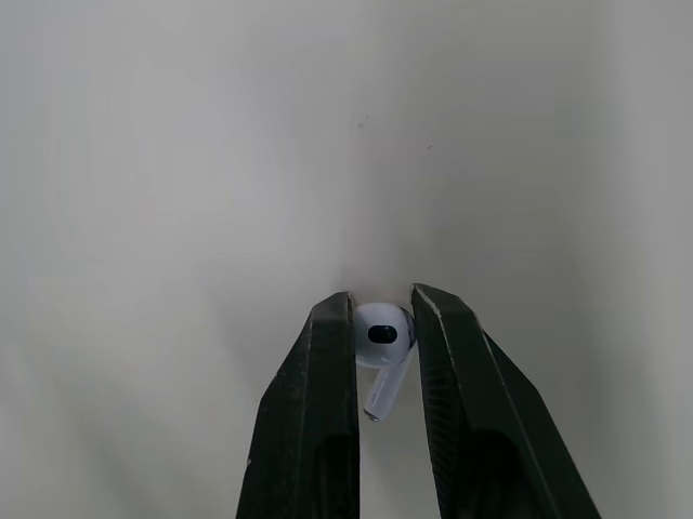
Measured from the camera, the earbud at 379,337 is 100 mm away.
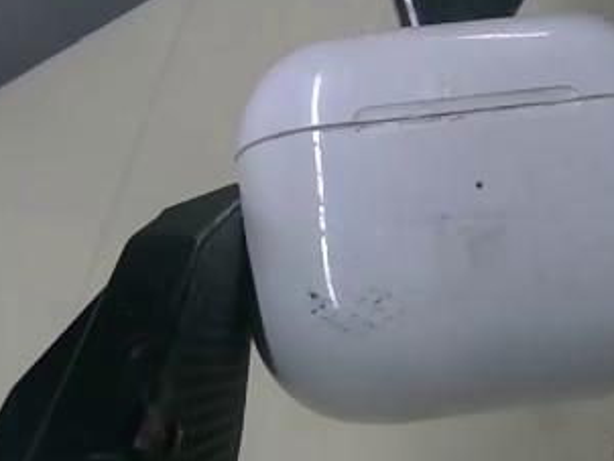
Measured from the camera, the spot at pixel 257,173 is 87 mm away.
